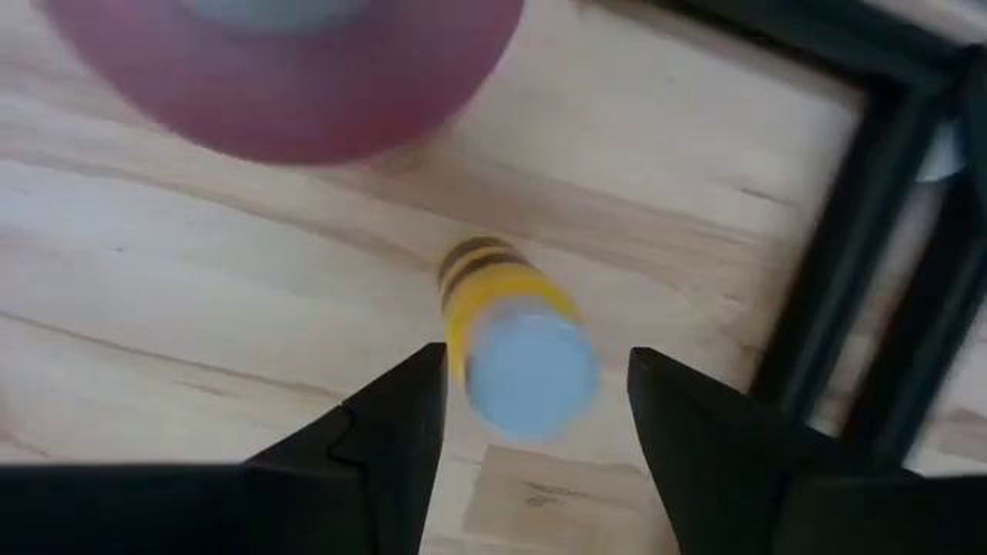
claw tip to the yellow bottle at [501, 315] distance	0.015 m.
